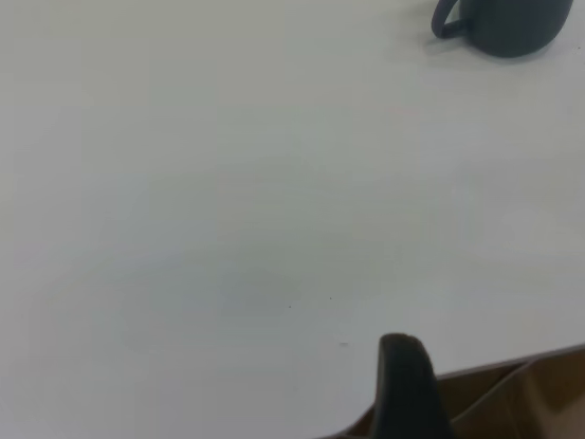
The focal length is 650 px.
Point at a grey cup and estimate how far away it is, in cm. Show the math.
Location: (507, 18)
Endpoints: (434, 14), (568, 14)
Span in pixels = 568 − 434 = 134 px
True span ≈ 11.0 cm
Distance from the camera = focal length × true span / span in pixels = 650 × 11.0 / 134 = 53.4 cm
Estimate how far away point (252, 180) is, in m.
0.532
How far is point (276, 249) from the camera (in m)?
0.506
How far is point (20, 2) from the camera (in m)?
0.612
